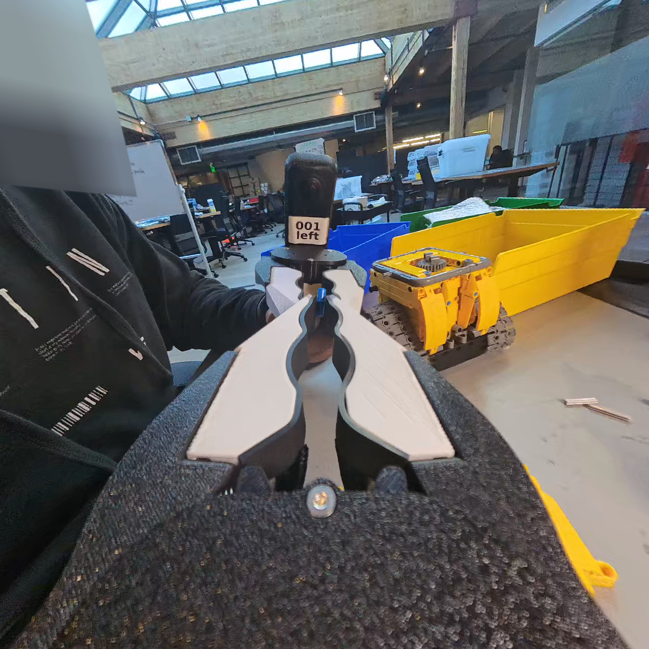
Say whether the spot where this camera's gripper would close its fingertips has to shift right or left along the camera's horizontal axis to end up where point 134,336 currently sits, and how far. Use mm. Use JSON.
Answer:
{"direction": "left", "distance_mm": 188}

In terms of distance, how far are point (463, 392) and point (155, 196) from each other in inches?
120.21

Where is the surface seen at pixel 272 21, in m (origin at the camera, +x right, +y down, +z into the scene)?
(-0.714, -4.170, 3.747)

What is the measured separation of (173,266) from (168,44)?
17.839 feet

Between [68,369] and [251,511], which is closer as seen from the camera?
[251,511]

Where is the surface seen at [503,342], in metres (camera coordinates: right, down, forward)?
(0.196, 0.020, 0.298)

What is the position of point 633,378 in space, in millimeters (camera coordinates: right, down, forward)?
(284, 50, 251)

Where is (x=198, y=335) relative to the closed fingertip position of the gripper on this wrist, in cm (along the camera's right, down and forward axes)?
(-18.5, 3.1, 24.6)

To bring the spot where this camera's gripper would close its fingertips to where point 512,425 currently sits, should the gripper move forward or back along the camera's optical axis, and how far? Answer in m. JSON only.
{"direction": "forward", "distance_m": 0.074}

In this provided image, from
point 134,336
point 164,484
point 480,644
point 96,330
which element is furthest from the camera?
point 134,336

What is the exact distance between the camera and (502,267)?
32.2 centimetres

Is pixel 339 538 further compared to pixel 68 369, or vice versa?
pixel 68 369

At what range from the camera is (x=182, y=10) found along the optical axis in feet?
14.458

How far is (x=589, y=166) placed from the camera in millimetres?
4108

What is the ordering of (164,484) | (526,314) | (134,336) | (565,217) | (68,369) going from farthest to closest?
(565,217) → (526,314) → (134,336) → (68,369) → (164,484)

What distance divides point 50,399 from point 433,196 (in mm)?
3726

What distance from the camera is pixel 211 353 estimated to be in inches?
16.42

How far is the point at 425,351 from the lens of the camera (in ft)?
0.893

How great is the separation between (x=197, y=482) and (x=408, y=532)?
0.043 meters

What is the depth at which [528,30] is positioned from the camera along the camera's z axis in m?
4.534

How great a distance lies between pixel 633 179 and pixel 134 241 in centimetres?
568.8

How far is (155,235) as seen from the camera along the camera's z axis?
129.26 inches

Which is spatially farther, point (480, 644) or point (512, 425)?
point (512, 425)

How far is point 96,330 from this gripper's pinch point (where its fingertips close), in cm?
22.4

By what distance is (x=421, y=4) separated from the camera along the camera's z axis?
3.793 m

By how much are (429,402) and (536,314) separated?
0.400 meters

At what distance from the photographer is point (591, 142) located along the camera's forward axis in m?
4.018
